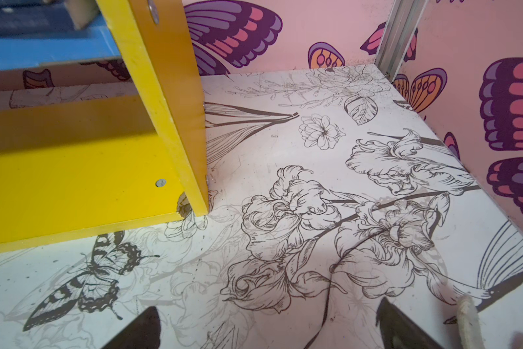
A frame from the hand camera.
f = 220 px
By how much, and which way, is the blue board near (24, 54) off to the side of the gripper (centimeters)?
10.2 cm left, approximately.

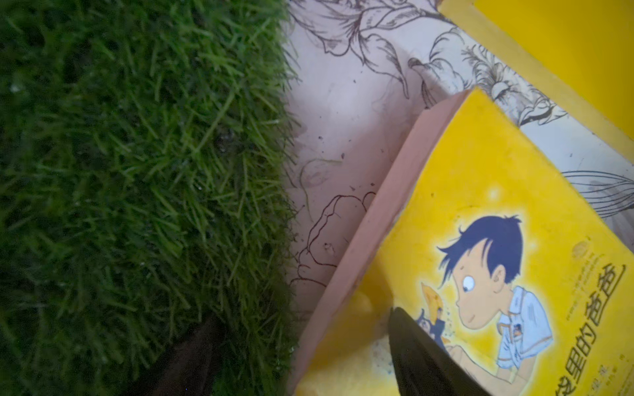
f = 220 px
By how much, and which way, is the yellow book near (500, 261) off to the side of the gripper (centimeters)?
9.2 cm right, approximately.

